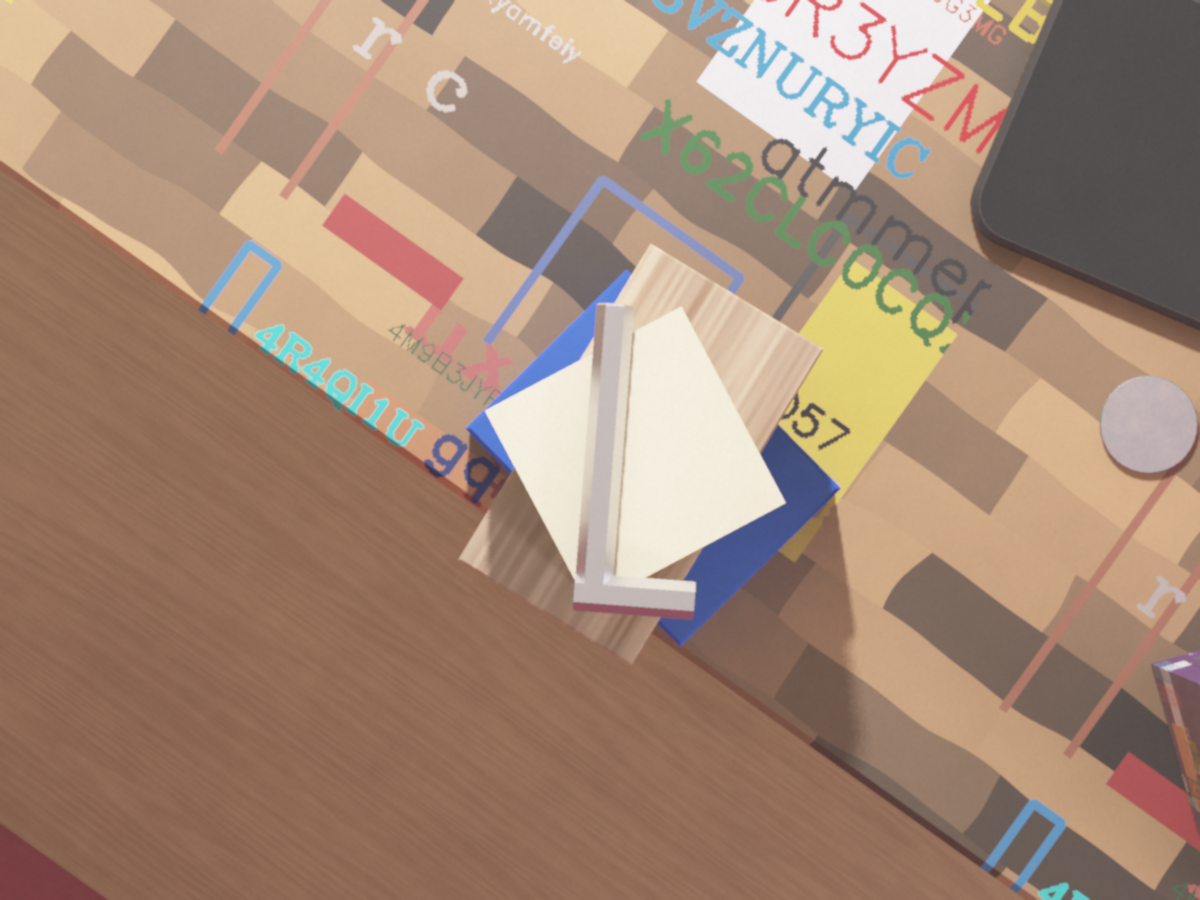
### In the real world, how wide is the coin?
Approximately 1.0 inches.

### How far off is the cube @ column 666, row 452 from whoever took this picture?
Approximately 33.8 inches.

